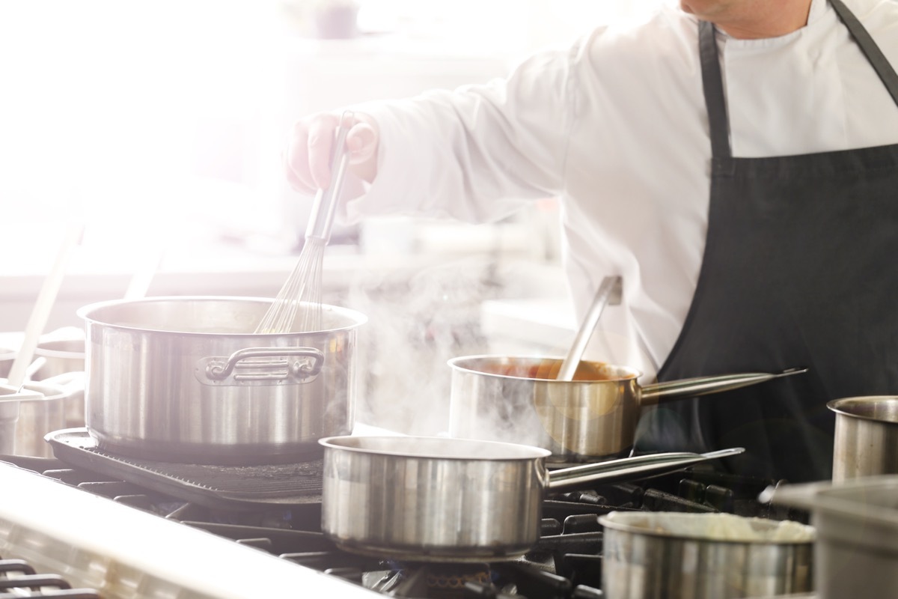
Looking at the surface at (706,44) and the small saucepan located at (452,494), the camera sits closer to the small saucepan located at (452,494).
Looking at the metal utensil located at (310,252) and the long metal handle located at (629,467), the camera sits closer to the long metal handle.
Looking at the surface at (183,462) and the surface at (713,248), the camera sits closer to the surface at (183,462).
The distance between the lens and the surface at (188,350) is 155 centimetres.
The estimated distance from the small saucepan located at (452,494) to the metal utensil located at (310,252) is 50 centimetres.
